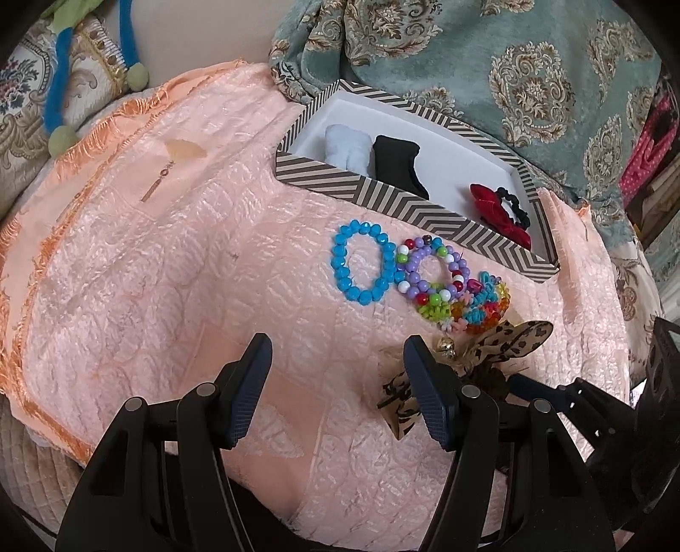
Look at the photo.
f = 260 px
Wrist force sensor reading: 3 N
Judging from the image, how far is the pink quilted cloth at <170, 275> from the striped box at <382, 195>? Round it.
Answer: Approximately 18 cm.
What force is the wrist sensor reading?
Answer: The wrist force sensor reads 3 N.
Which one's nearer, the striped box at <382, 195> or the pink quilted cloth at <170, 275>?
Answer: The pink quilted cloth.
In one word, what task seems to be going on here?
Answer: Sorting
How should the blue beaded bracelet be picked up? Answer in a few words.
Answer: Pinch gently, without stretching it.
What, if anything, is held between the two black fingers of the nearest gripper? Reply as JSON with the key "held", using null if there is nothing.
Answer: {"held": null}
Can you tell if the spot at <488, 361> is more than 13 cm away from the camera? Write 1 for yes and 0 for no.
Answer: 1
